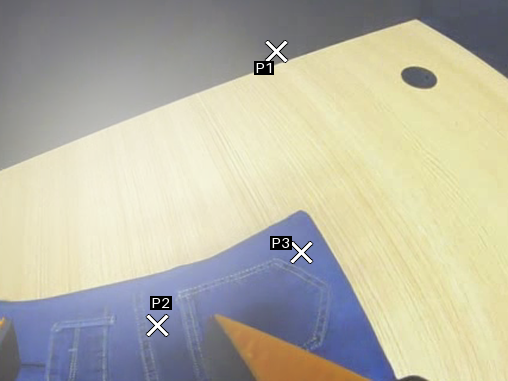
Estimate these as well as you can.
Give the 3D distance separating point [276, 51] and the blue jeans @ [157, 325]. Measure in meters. roughly 0.436 meters
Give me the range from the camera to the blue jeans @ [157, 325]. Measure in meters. roughly 0.289 meters
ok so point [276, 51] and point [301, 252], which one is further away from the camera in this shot point [276, 51]
